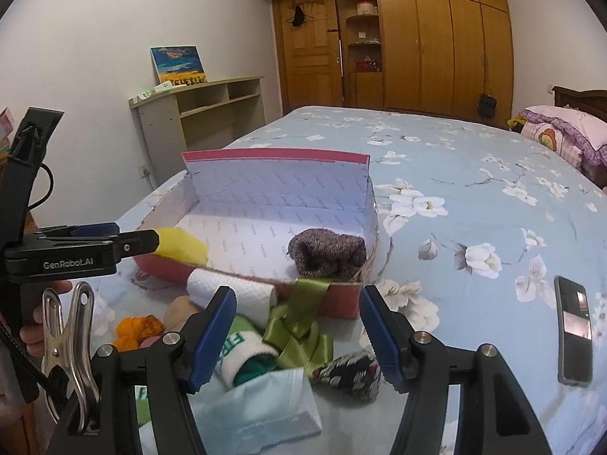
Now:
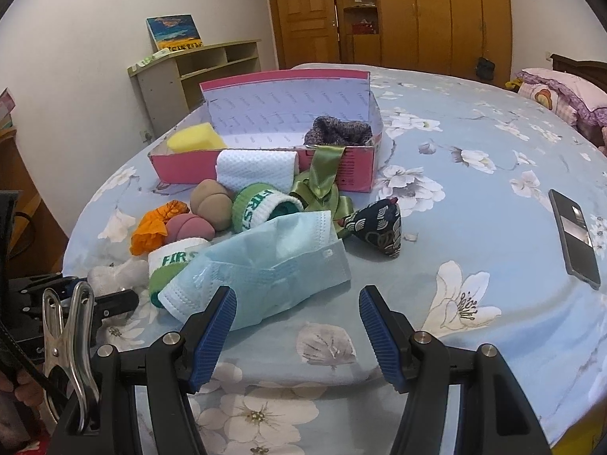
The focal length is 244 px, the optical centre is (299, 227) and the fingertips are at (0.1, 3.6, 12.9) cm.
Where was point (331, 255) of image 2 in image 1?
[298, 420]
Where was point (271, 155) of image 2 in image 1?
[246, 284]
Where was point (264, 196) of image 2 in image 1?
[235, 343]
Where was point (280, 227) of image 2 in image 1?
[248, 392]
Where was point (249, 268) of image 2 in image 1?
[217, 430]
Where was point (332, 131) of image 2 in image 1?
[317, 257]
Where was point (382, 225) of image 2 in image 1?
[358, 386]
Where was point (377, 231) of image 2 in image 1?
[352, 390]
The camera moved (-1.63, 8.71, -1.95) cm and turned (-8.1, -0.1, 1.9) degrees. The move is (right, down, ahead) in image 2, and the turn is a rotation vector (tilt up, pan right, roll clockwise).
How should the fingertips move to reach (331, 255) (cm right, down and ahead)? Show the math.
In image 1: (298, 420)
Lens distortion: too large to triangulate
Depth ≈ 15.3 cm
Right of the camera = (x - centre x) * depth / focal length = (331 - 299) * 15.3 / 244 = 2.0 cm
Down from the camera = (y - centre y) * depth / focal length = (255 - 227) * 15.3 / 244 = 1.8 cm
From the fingertips = (right, down, depth) - fingertips = (2.0, 1.8, 15.3) - (0.1, 3.6, 12.9) = (1.9, -1.8, 2.4) cm
Between the fingers? no
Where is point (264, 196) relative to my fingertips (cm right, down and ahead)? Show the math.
In image 1: (235, 343)
Lens distortion: too large to triangulate
Depth ≈ 18.8 cm
Right of the camera = (x - centre x) * depth / focal length = (264 - 299) * 18.8 / 244 = -2.7 cm
Down from the camera = (y - centre y) * depth / focal length = (196 - 227) * 18.8 / 244 = -2.4 cm
From the fingertips = (right, down, depth) - fingertips = (-2.7, -2.4, 18.8) - (0.1, 3.6, 12.9) = (-2.8, -6.0, 5.9) cm
Between the fingers? no
